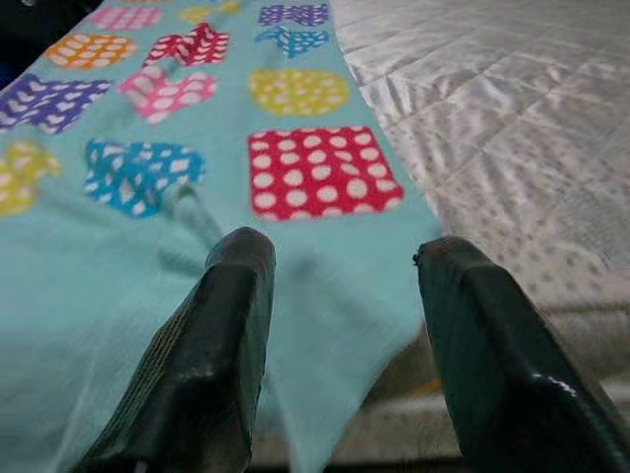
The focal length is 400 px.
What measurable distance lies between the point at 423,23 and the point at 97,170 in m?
0.654

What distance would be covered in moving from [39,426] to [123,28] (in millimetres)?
677

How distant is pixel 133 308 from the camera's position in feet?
0.865

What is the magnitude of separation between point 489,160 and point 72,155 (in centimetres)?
43.0

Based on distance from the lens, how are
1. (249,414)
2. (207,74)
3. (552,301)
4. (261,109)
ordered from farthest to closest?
1. (207,74)
2. (261,109)
3. (552,301)
4. (249,414)

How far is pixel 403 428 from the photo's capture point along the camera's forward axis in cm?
31.6

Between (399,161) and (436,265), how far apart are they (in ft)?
1.084

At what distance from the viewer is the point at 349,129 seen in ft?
1.482

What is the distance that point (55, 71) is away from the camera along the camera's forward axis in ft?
1.841

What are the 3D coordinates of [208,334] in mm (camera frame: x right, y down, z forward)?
(-17, 16, 61)

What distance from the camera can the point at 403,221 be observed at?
33.3cm

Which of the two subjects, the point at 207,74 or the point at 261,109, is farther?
the point at 207,74

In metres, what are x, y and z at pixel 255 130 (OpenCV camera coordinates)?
(-0.068, -0.113, 0.445)

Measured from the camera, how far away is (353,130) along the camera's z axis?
17.71 inches

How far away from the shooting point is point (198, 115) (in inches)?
18.43

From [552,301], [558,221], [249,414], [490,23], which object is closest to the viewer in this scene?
[249,414]

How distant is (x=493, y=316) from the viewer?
0.212ft

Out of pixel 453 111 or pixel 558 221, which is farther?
pixel 453 111

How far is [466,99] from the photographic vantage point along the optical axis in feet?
1.717

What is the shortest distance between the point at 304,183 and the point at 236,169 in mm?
70

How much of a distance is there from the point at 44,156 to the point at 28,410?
0.829 feet

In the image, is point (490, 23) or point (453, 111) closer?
point (453, 111)

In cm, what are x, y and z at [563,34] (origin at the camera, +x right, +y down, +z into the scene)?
(43.6, -34.8, 70.7)
